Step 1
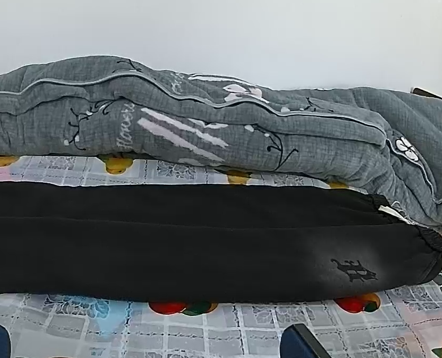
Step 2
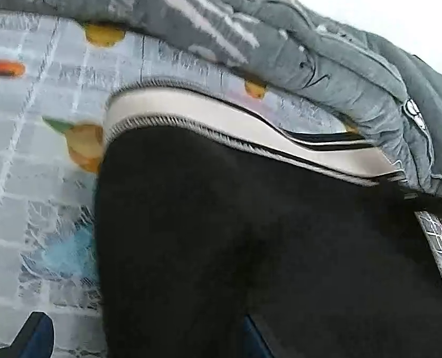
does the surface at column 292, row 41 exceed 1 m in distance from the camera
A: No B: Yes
A
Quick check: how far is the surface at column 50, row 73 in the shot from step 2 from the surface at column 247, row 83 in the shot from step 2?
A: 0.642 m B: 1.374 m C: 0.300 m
C
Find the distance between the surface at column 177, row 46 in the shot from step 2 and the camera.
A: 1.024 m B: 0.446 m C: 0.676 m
B
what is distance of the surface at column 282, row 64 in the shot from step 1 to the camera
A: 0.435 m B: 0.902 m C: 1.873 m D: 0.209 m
B
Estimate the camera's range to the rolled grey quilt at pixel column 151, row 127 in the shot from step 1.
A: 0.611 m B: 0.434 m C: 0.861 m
A
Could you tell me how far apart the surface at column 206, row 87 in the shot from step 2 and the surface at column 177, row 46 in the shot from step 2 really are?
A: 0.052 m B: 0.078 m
B
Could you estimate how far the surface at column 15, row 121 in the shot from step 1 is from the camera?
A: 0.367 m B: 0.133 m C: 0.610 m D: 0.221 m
C
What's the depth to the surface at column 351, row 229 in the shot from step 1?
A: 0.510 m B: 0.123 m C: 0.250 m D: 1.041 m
A
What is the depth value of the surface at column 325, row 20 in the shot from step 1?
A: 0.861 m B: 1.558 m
A
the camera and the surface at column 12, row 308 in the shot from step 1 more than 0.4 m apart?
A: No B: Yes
A
